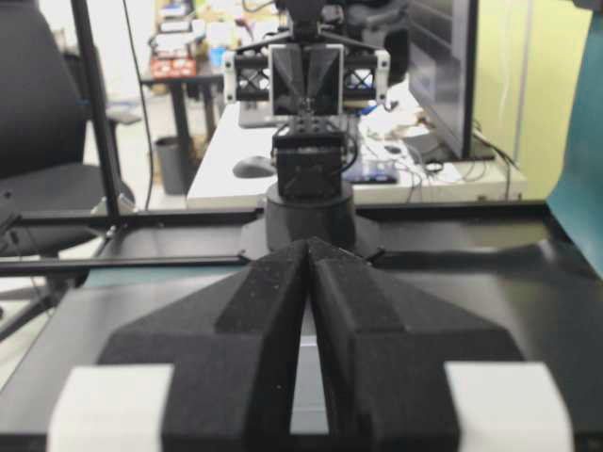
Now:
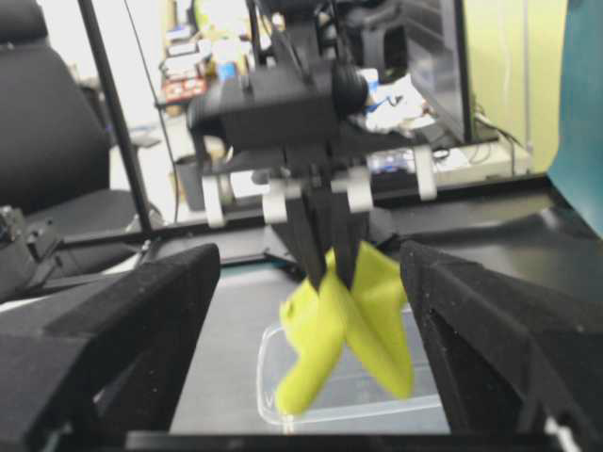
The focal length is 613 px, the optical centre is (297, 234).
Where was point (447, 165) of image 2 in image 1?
[439, 179]
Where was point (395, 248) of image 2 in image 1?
[380, 264]
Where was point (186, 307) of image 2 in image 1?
on the gripper
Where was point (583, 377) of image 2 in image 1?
on the gripper
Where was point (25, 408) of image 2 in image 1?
on the gripper
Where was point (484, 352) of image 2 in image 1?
on the gripper
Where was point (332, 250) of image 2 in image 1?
moved
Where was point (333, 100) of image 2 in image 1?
moved
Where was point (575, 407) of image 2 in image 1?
on the gripper
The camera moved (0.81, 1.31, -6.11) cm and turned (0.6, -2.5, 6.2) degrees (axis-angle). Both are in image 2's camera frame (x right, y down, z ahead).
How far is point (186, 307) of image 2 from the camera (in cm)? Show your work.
In image 1: it moves with the camera, so can't triangulate
Depth by eye: about 13.0 cm
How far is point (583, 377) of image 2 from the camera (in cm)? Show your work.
In image 1: it moves with the camera, so can't triangulate
Depth by eye: about 7.8 cm
